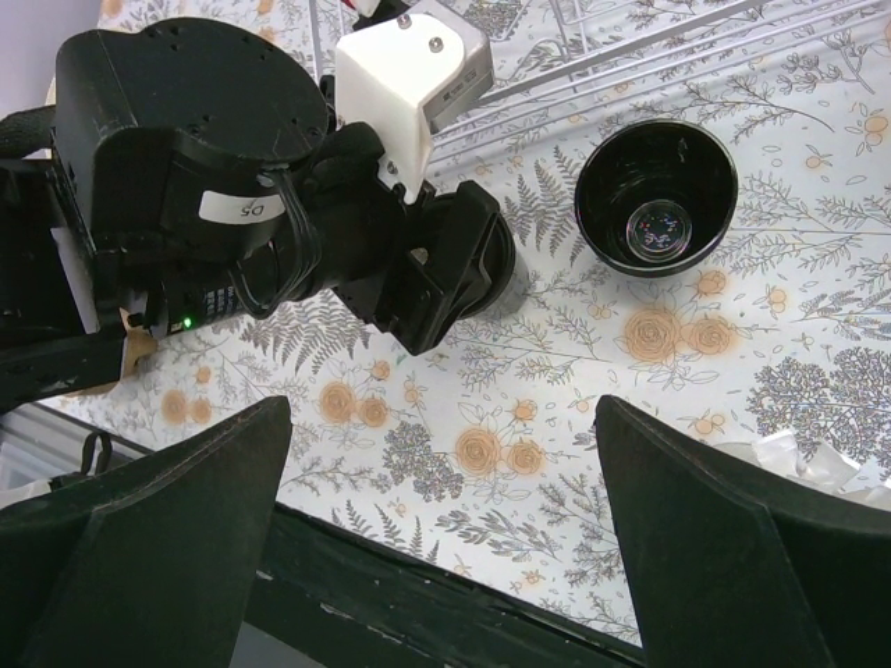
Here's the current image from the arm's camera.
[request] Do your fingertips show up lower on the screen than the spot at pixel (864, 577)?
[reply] No.
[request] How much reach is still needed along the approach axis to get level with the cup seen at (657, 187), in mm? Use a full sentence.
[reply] The approach depth from the fingertips to the cup seen at (657, 187) is about 234 millimetres.
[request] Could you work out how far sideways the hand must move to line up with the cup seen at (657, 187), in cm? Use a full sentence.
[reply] Relative to the jaws, the side-to-side position of the cup seen at (657, 187) is 14.3 centimetres right.
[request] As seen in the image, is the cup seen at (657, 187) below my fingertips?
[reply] No.
